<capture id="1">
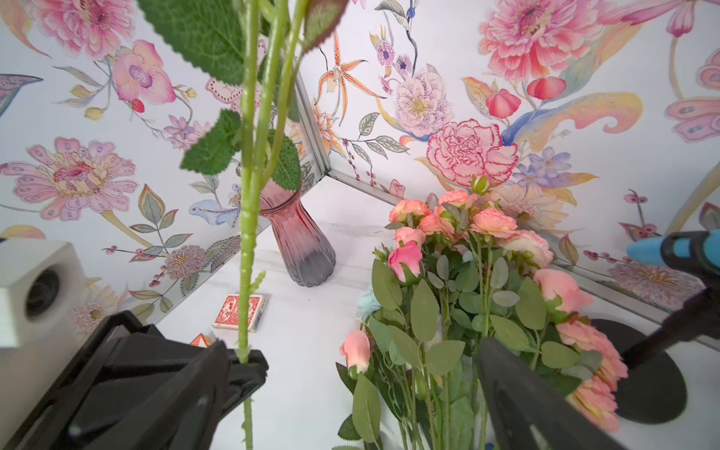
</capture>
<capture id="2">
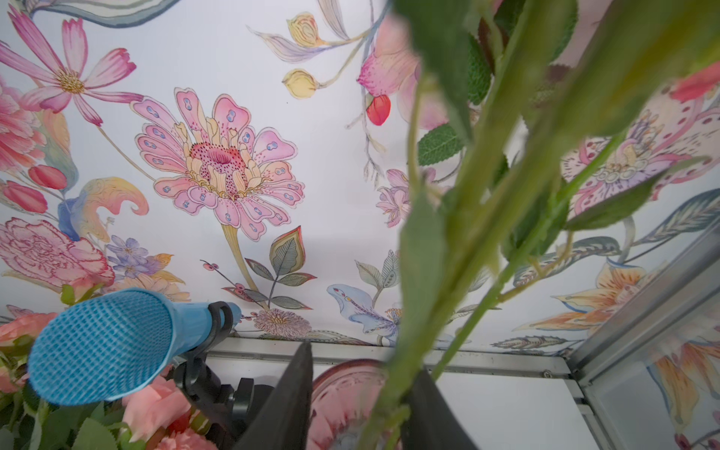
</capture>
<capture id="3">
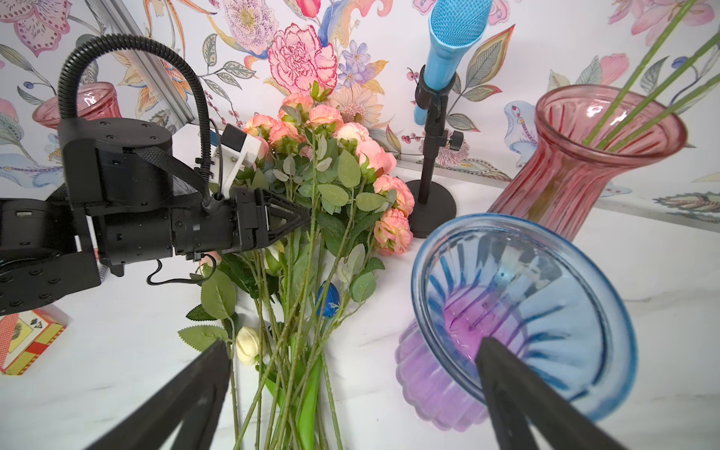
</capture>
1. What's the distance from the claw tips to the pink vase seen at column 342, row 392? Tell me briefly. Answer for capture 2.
3.7 inches from the fingertips.
